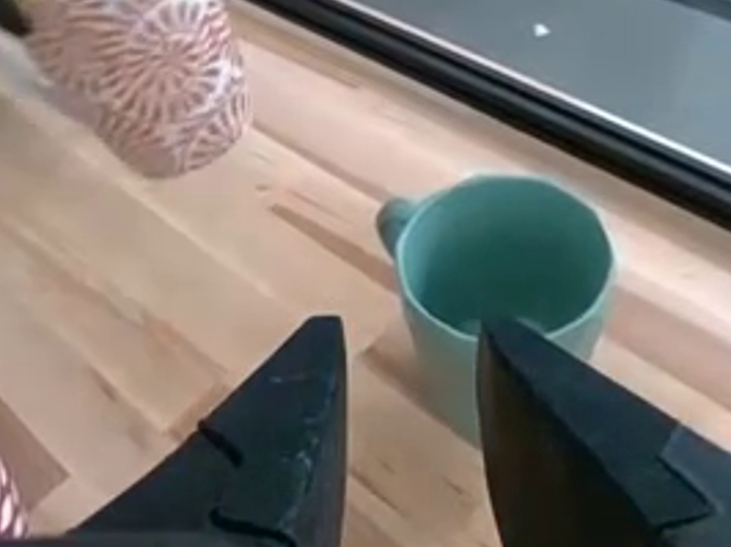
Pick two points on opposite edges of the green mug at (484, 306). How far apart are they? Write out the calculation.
True size ≈ 8.5 cm
Endpoints: (411, 327), (615, 271)
Size in the image = √((615 − 411)² + (327 − 271)²) = 212 px
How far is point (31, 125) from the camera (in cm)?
61.8
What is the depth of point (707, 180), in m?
0.491
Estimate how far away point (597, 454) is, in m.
0.071
